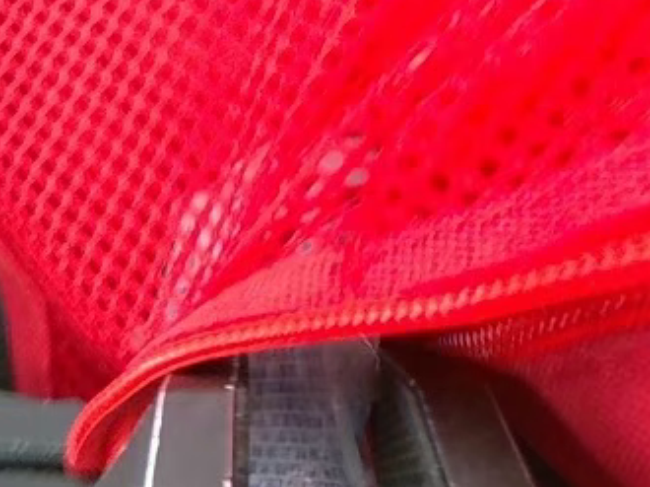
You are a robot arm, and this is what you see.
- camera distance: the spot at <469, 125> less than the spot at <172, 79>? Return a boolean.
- True
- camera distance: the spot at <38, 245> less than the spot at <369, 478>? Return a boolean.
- False
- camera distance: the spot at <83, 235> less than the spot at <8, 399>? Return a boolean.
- False
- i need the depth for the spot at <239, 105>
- 11.6 centimetres
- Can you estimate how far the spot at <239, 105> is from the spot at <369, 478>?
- 5.8 centimetres
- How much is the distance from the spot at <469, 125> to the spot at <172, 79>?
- 5.7 centimetres
